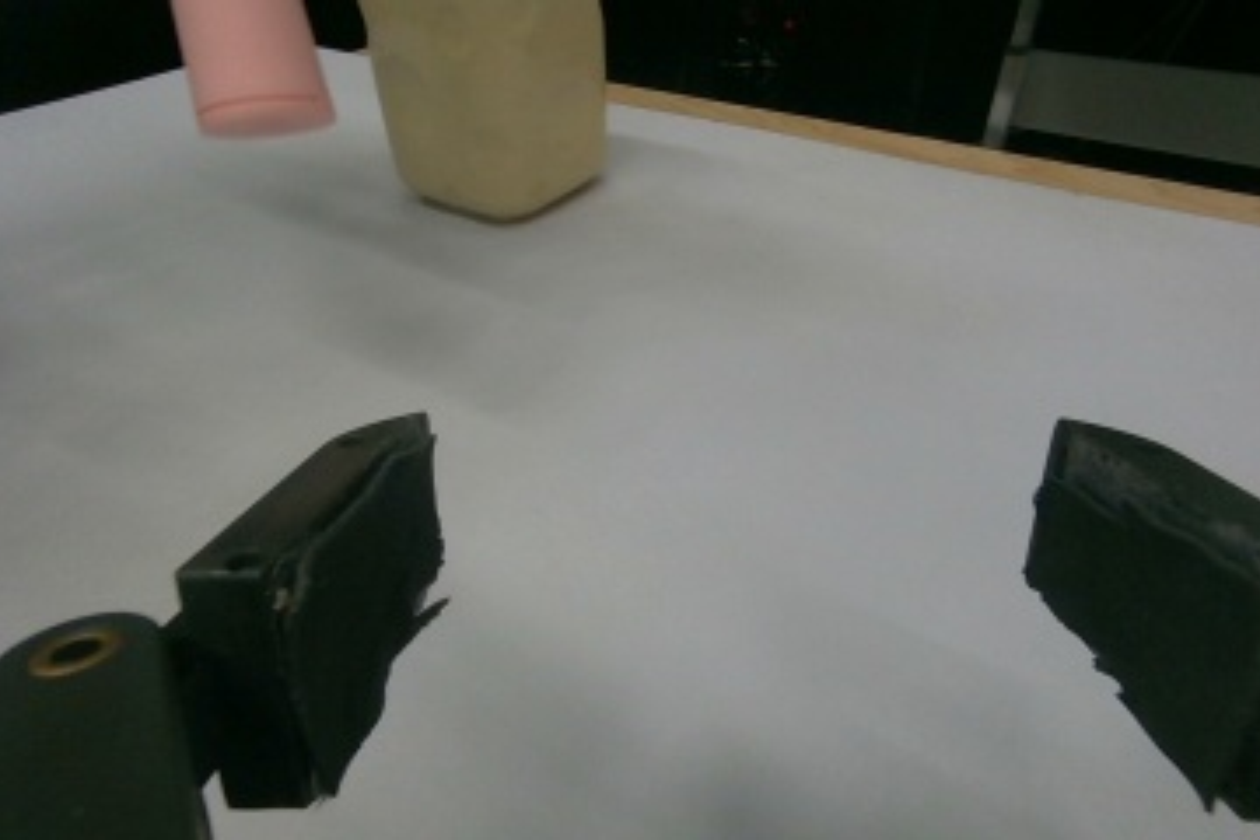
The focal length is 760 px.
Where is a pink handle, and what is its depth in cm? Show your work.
Pixel: (246, 47)
Opposite edges: (192, 76), (314, 48)
Apparent size = √((314 - 192)² + (76 - 48)²) = 125 px
True size ≈ 2.9 cm
Depth = focal length × true size / apparent size = 760 × 2.9 / 125 = 17.6 cm
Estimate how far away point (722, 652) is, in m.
0.174
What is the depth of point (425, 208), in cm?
36.3
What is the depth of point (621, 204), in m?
0.364
